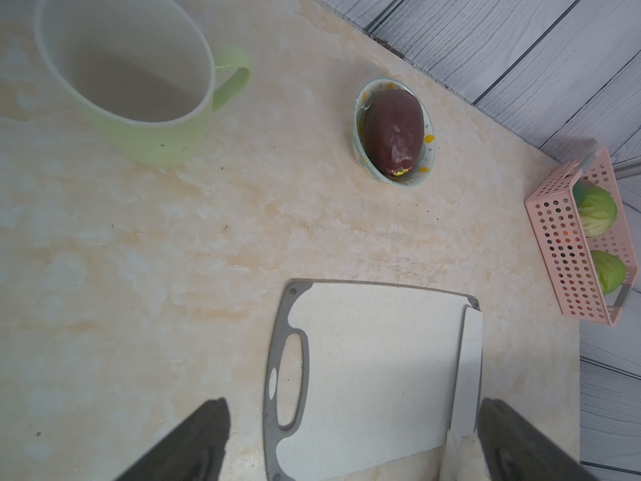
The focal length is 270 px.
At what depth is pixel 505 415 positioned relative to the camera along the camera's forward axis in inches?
2.91

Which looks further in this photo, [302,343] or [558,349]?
[558,349]

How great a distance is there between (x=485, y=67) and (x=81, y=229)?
55.3 cm

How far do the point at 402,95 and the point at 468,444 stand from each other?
1.558 feet

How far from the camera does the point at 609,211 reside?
49.9 centimetres

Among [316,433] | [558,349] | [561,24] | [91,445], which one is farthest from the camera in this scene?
[558,349]

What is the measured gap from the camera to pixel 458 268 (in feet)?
1.359

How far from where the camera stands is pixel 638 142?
1.773 feet

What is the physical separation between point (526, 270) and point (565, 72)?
1.065 feet

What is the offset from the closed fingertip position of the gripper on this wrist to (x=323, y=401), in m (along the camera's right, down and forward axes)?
(-0.003, 0.117, 0.207)

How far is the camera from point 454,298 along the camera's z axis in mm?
402

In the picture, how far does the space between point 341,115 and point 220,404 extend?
330 mm

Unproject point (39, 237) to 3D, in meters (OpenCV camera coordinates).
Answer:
(-0.210, -0.002, 0.222)

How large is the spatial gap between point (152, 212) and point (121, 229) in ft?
0.085

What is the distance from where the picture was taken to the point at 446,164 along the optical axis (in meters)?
0.423

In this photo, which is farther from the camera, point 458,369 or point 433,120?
point 433,120

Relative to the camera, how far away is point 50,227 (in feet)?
0.738

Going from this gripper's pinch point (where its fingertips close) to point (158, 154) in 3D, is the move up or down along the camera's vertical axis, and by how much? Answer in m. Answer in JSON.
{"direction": "up", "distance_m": 0.112}

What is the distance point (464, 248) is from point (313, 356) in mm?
295

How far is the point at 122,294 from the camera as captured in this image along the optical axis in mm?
238

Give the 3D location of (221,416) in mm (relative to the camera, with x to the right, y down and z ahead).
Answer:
(-33, 56, 93)

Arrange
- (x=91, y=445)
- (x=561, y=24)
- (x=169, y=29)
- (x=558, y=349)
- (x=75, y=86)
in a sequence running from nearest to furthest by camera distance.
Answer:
(x=75, y=86)
(x=169, y=29)
(x=91, y=445)
(x=561, y=24)
(x=558, y=349)

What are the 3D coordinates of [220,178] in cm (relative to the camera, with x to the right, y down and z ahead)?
(-9.8, -5.7, 27.9)

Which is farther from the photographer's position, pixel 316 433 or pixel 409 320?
pixel 409 320

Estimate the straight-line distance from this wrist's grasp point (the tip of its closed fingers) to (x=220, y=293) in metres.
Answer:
0.204

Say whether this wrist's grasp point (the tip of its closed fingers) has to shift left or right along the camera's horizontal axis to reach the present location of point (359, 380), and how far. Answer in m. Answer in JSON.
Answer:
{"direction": "right", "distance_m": 0.041}

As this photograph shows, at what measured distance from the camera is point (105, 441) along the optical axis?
224mm
